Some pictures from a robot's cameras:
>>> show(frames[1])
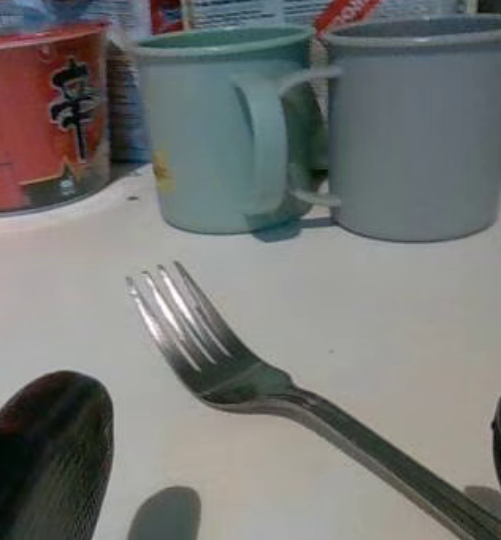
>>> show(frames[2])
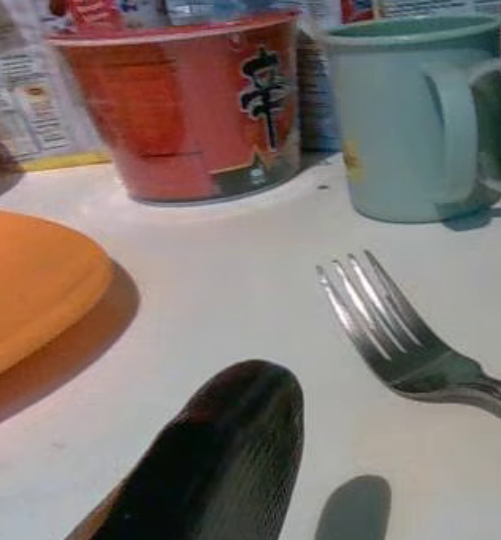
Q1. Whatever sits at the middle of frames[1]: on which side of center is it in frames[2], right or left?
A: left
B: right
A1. B

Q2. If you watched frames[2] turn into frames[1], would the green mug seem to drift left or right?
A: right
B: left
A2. B

